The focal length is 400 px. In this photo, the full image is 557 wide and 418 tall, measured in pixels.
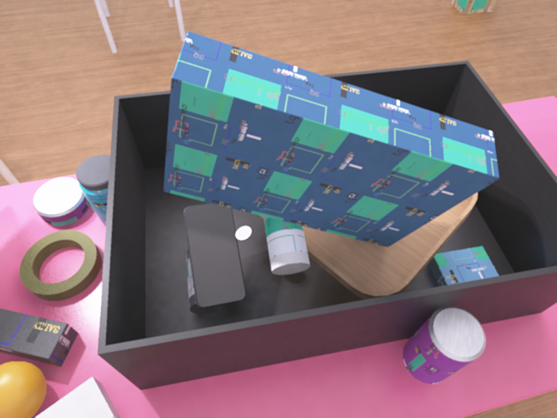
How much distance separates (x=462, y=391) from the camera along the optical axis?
0.549m

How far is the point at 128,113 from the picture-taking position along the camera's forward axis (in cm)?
64.9

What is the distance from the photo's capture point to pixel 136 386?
1.715ft

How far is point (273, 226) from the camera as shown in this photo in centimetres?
52.1

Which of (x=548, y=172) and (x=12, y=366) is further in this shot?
(x=548, y=172)

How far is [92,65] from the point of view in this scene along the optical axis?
2113mm

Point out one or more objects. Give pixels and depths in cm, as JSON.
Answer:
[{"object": "can", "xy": [60, 201], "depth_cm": 67.3}, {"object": "phone", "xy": [214, 255], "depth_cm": 57.3}]

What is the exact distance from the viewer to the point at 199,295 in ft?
1.819

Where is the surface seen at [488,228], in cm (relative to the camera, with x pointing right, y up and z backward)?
(36.6, -3.5, -70.1)

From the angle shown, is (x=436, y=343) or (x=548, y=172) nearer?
(x=436, y=343)

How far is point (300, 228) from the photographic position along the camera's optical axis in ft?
1.726

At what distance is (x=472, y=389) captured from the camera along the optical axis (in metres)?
0.550

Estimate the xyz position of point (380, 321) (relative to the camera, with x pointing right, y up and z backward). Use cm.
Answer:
(12.5, -13.8, -49.3)

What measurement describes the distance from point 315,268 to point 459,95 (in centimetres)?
41.3

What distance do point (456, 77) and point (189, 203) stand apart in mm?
530

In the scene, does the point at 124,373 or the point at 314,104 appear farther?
the point at 124,373

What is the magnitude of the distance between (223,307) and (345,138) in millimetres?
360

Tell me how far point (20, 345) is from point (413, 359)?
0.520m
